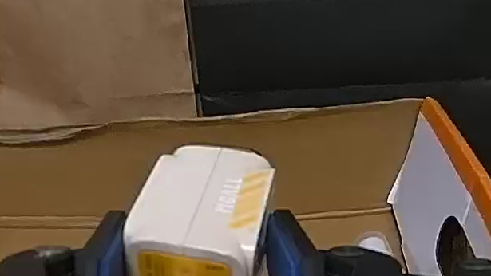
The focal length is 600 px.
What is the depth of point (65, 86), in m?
0.451
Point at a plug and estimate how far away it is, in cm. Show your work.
Pixel: (199, 251)
Edges: (124, 244), (260, 264)
Size in pixels = sqrt((260 - 124)^2 + (264 - 244)^2) = 137 px
Real size: about 3.0 cm
Depth = focal length * real size / size in pixels = 600 * 3.0 / 137 = 13.1 cm
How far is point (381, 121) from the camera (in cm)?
32.1
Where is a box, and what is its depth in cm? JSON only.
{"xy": [45, 182], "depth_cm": 36.3}
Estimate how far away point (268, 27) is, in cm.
36.6
